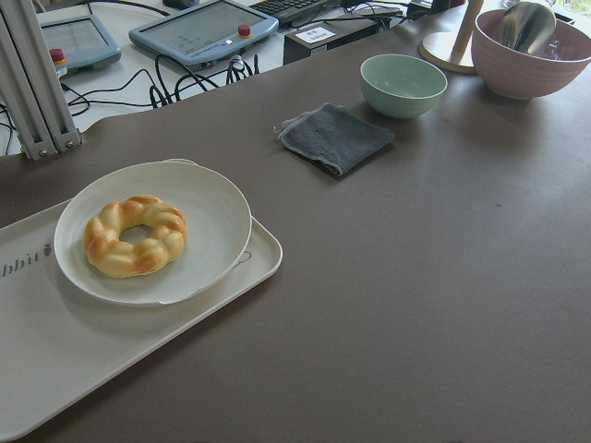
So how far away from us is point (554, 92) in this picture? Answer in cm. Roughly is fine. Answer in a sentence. The camera sees point (554, 92) at a depth of 70cm.
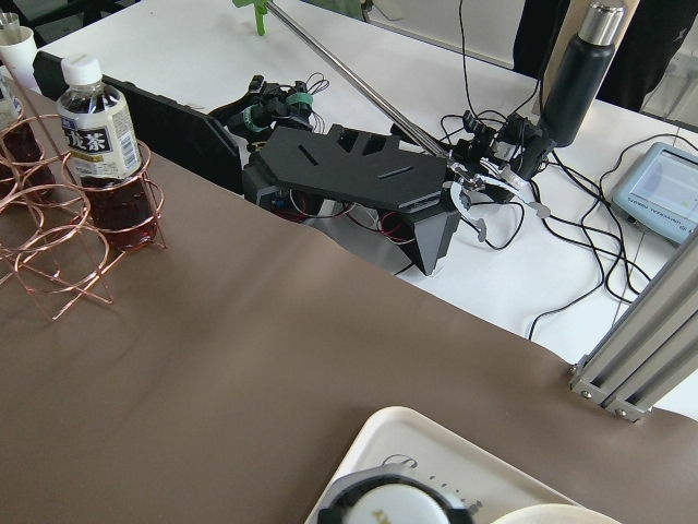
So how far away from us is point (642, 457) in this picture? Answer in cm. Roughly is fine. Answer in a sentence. The camera sees point (642, 457) at a depth of 45cm.
